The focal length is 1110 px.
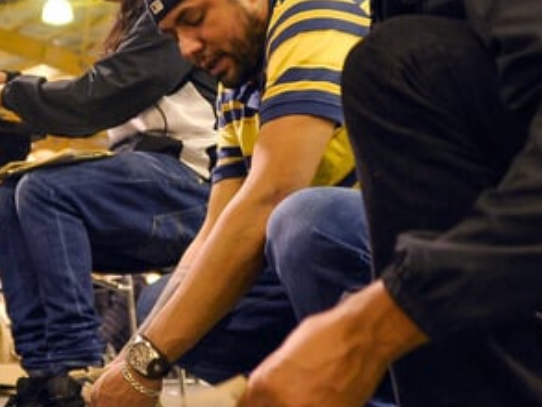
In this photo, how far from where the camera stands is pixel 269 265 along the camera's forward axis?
2184mm

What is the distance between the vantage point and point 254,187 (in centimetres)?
187

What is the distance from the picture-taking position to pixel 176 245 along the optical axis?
2.57 metres

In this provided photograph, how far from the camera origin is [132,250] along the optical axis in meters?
2.62

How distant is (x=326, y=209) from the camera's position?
1818 mm

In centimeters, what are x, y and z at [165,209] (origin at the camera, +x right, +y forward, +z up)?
(-24, 256, -2)

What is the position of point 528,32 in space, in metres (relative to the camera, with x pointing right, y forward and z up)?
(0.22, 1.00, 0.15)

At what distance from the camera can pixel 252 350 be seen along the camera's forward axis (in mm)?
2330

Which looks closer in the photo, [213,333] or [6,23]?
[213,333]

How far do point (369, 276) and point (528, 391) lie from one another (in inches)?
27.5

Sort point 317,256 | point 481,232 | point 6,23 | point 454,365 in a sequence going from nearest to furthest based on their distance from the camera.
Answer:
1. point 481,232
2. point 454,365
3. point 317,256
4. point 6,23

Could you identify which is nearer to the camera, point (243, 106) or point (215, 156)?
point (243, 106)

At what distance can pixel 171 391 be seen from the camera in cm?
677

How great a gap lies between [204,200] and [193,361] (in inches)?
16.0

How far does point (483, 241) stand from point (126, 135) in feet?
6.13

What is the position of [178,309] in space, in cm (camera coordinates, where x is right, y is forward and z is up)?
(-14, 171, -16)

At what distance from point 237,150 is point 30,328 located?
71 centimetres

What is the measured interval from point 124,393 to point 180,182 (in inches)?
39.4

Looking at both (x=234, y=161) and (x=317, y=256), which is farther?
(x=234, y=161)

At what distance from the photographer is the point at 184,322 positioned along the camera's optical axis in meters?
1.70

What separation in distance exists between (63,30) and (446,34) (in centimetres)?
1332

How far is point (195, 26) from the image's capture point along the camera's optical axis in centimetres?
204

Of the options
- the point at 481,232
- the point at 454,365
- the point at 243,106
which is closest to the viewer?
the point at 481,232
